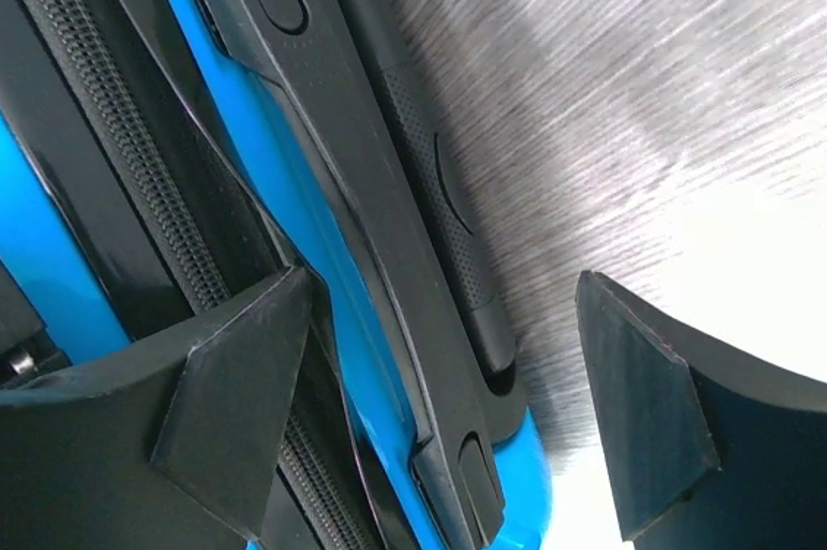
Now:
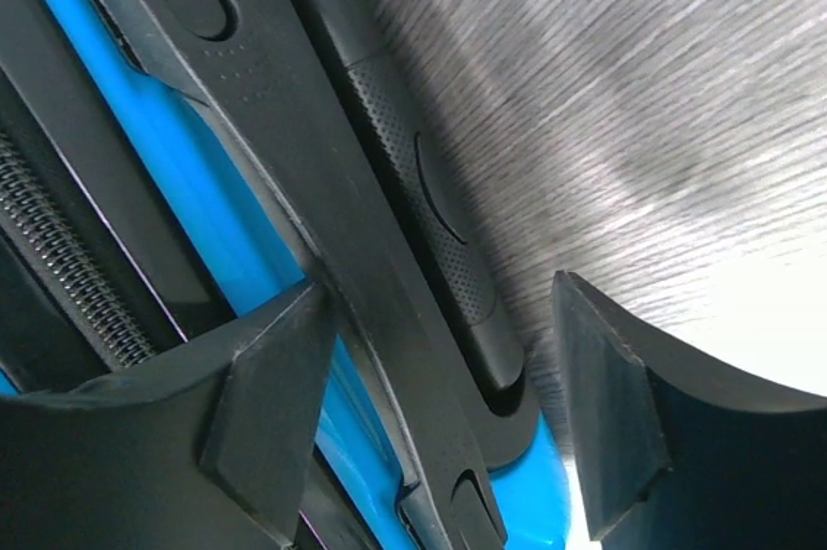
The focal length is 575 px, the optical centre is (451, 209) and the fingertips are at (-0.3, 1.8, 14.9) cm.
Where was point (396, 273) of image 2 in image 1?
[419, 247]
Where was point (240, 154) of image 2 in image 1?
[303, 130]
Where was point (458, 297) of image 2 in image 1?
[465, 282]
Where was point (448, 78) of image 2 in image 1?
[460, 90]
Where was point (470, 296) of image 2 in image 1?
[475, 281]
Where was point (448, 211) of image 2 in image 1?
[459, 203]
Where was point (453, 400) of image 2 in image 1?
[462, 367]
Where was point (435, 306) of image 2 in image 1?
[446, 285]
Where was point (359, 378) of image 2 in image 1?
[384, 337]
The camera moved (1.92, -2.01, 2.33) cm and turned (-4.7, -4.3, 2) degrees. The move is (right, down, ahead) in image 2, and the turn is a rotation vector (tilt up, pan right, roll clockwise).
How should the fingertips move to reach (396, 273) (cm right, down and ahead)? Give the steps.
Same point in image 1: (419, 247)
Lens distortion: small
Corrected for the turn = (419, 247) rotated by (4.7, 4.3, -2) degrees = (463, 200)
Parallax in y = 200 - 273 = -73 px
Pixels from centre = 200 - 209 = -9 px
Depth = (focal length × move down - pixels from centre × move ahead) / parallax = (575 × (-2.01) - (-9) × 2.33) / (-73) = (-1155.75 - (-20.97)) / (-73) = -1134.78 / (-73) = 15.5 cm
Right of the camera = (x - centre x) × depth / focal length = (396 - 451) × 15.5 / 575 = -1.5 cm
Down from the camera = (y - centre y) × depth / focal length = (273 - 209) × 15.5 / 575 = 1.7 cm
From the fingertips = (right, down, depth) - fingertips = (-1.5, 1.7, 15.5) - (-0.3, 1.8, 14.9) = (-1.2, -0.1, 0.6) cm
If I closed now, would that point be between the fingertips? yes
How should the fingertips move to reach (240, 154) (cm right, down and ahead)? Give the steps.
Same point in image 1: (303, 130)
Lens distortion: small
Corrected for the turn = (303, 130) rotated by (4.7, 4.3, -2) degrees = (343, 87)
Parallax in x = 343 - 240 = 103 px
Pixels from centre = 343 - 451 = -108 px
Depth = (focal length × move right - pixels from centre × move ahead) / parallax = (575 × 1.92 - (-108) × 2.33) / 103 = (1104 - (-251.64)) / 103 = 1355.64 / 103 = 13.2 cm
Right of the camera = (x - centre x) × depth / focal length = (240 - 451) × 13.2 / 575 = -4.8 cm
Down from the camera = (y - centre y) × depth / focal length = (154 - 209) × 13.2 / 575 = -1.3 cm
From the fingertips = (right, down, depth) - fingertips = (-4.8, -1.3, 13.2) - (-0.3, 1.8, 14.9) = (-4.5, -3.1, -1.7) cm
If I closed now, would that point be between the fingertips? no
